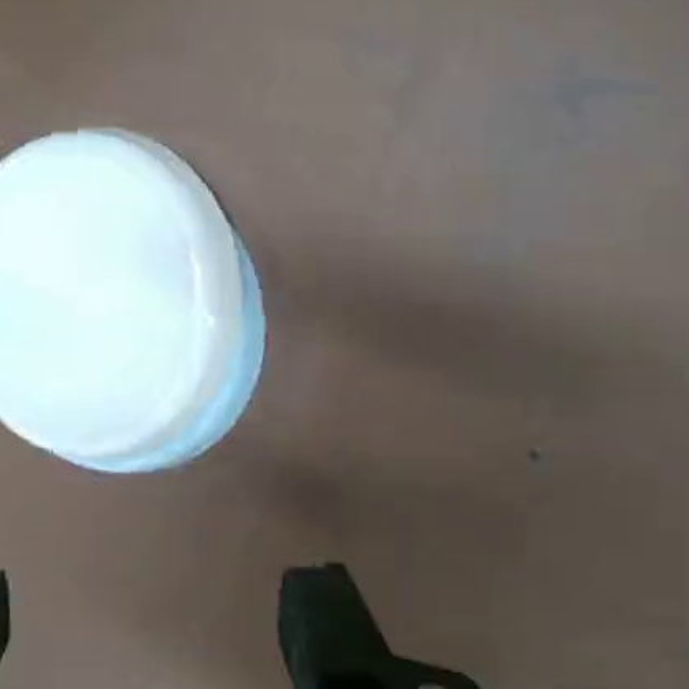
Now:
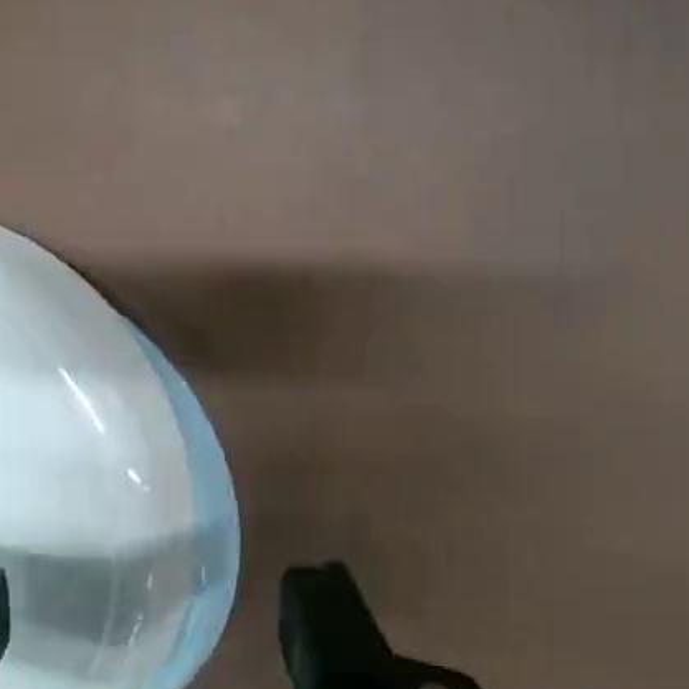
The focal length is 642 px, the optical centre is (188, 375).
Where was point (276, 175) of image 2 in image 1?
[334, 163]
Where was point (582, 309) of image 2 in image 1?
[486, 281]
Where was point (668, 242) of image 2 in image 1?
[543, 254]
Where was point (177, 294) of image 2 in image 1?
[262, 217]
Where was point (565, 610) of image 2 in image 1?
[435, 458]
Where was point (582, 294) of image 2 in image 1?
[488, 273]
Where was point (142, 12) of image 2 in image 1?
[284, 54]
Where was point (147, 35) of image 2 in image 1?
[284, 67]
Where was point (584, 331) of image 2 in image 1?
[484, 294]
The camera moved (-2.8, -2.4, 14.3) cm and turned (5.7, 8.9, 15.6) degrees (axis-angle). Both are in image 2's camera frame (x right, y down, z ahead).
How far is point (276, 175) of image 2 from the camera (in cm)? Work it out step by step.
In image 1: (334, 163)
Lens distortion: small
With the camera's turn undone = (334, 163) rotated by (-5.7, -8.9, -15.6) degrees = (180, 217)
Parallax in x = 180 - 276 = -96 px
Pixels from centre = 180 - 188 = -8 px
Depth = (focal length * move right - pixels from centre * move ahead) / parallax = (642 * (-2.8) - (-8) * 14.3) / (-96) = (-1797.6 - (-114.4)) / (-96) = -1683.2 / (-96) = 17.5 cm
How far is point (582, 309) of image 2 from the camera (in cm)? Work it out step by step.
In image 1: (486, 281)
Lens distortion: small
With the camera's turn undone = (486, 281) rotated by (-5.7, -8.9, -15.6) degrees = (345, 290)
Parallax in x = 345 - 582 = -237 px
Pixels from centre = 345 - 188 = 157 px
Depth = (focal length * move right - pixels from centre * move ahead) / parallax = (642 * (-2.8) - 157 * 14.3) / (-237) = (-1797.6 - 2245.1) / (-237) = -4042.7 / (-237) = 17.1 cm
